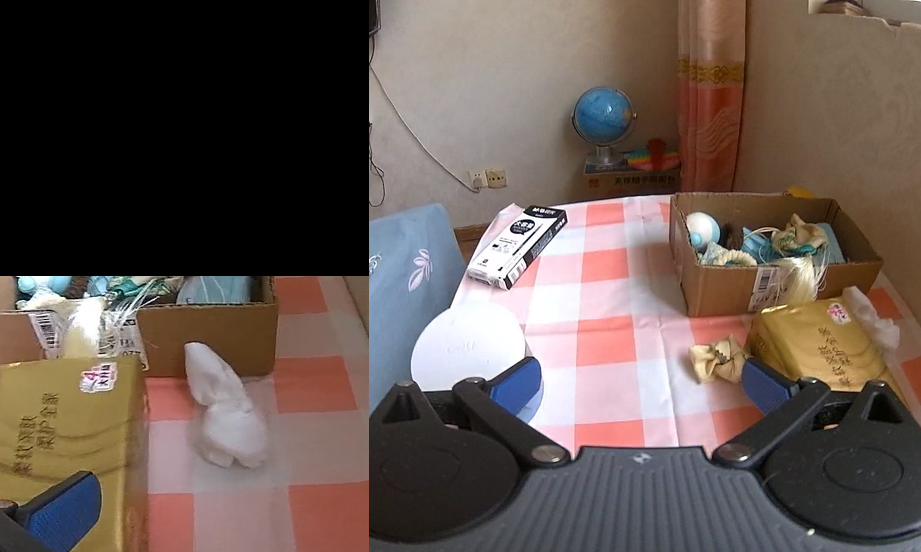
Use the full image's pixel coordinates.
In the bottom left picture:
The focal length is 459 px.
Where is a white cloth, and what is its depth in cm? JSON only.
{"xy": [230, 412], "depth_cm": 25.5}
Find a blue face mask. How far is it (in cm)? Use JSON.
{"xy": [226, 281], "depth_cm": 35.4}
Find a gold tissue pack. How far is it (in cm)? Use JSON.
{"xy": [57, 419], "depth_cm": 22.4}
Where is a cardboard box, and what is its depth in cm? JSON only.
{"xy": [204, 333], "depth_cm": 30.0}
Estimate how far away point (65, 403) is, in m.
0.231
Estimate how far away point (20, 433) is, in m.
0.215
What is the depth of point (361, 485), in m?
0.266
